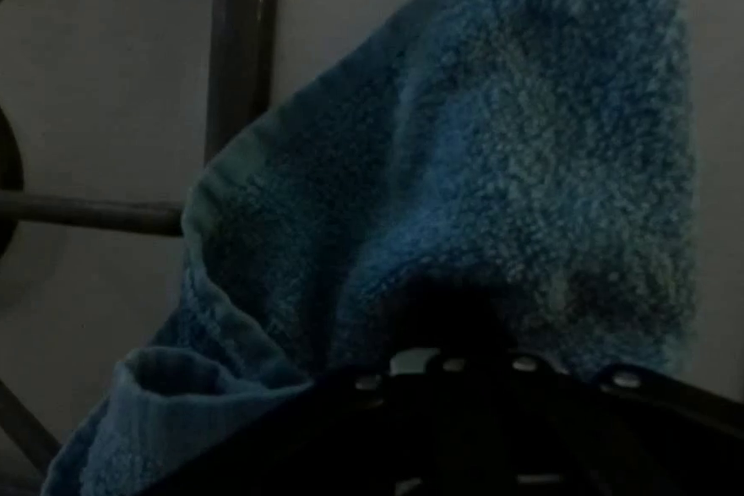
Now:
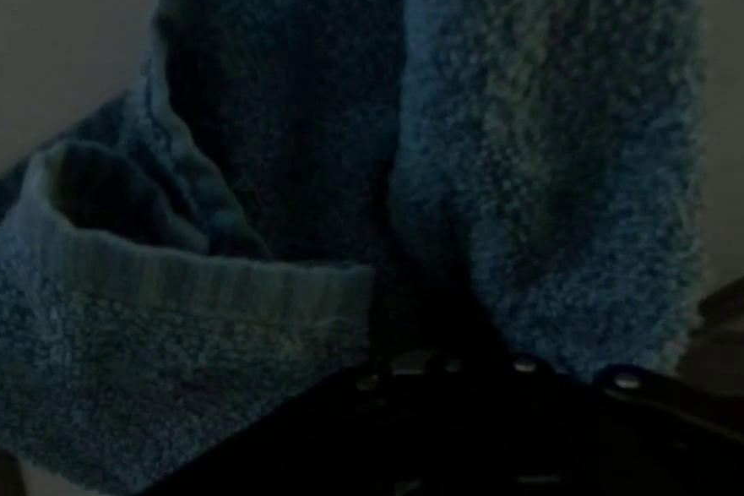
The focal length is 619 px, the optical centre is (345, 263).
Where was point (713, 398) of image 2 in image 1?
on the gripper
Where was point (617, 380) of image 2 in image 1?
on the gripper
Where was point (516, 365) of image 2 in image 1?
on the gripper
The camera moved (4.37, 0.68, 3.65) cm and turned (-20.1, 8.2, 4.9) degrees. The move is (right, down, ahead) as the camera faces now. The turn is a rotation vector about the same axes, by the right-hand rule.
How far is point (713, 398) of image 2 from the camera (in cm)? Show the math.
Same point in image 1: it moves with the camera, so can't triangulate
Depth by eye ≈ 11.4 cm
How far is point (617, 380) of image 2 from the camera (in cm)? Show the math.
Same point in image 1: it moves with the camera, so can't triangulate
Depth by eye ≈ 11.9 cm
